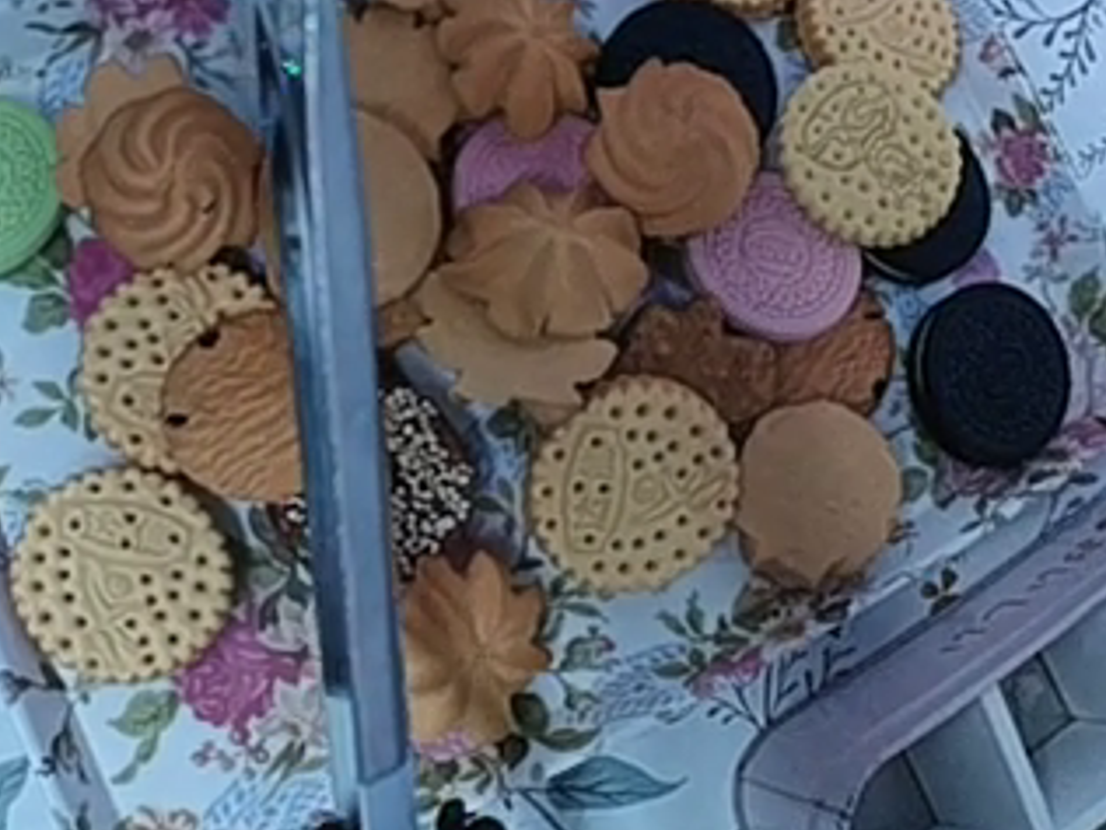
Q: In the displayed image, does the tan cookie at [628, 488] lie down or up relative to the floral tray at [194, 779]?
A: up
Q: Would a finger opening of 2 cm be too small for the tan cookie at [628, 488]? Yes or no?
A: yes
Q: Taking the tan cookie at [628, 488] as reference, does the floral tray at [194, 779] lie to the right or left of it in the picture?
A: left
